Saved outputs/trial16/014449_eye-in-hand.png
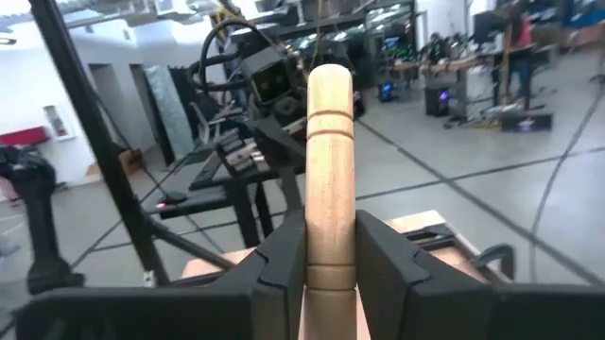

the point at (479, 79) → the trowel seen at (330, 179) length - 17.8 feet.
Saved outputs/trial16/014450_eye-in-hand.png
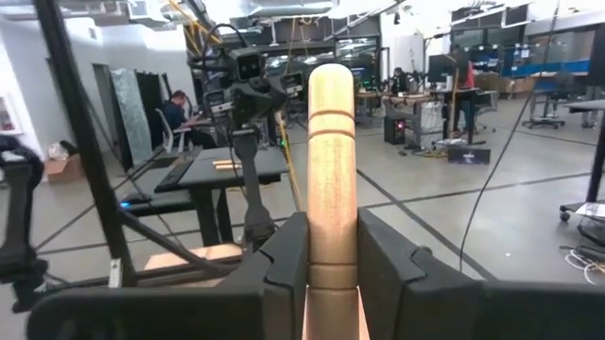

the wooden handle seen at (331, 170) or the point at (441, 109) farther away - The point at (441, 109).
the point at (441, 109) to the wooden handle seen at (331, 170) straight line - 17.4 feet.
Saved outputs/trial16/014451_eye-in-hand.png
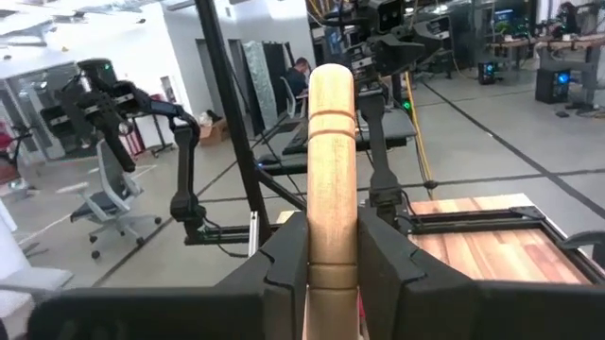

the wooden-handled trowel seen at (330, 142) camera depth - 0.3 feet.
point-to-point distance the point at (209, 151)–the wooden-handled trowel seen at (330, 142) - 18.3 feet.
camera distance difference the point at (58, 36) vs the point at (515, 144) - 5.4 feet.
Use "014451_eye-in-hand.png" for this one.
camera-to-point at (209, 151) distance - 17.8 feet.
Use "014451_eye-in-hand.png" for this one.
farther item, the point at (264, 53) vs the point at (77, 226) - The point at (264, 53).
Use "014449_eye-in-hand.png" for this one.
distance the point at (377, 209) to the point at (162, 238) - 7.6 feet.
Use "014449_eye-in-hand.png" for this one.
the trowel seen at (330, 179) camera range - 0.3 feet.
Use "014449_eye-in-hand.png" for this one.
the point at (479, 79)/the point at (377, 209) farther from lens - The point at (479, 79).
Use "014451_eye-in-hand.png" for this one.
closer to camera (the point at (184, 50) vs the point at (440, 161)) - The point at (440, 161).
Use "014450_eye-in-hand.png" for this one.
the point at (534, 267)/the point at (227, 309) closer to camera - The point at (227, 309).
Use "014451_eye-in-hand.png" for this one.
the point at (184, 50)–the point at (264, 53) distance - 5.0 feet.
